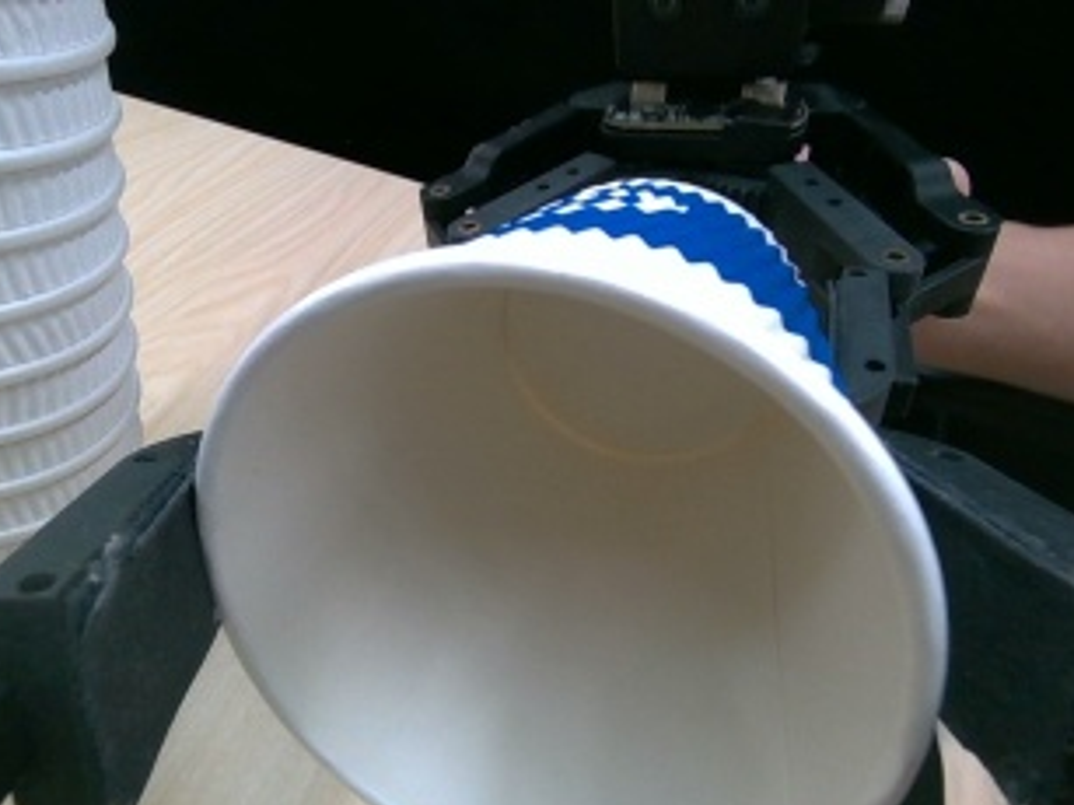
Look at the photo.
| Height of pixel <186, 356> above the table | 0.000 m |
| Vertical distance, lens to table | 0.195 m |
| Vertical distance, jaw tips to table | 0.125 m |
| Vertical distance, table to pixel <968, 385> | 0.044 m |
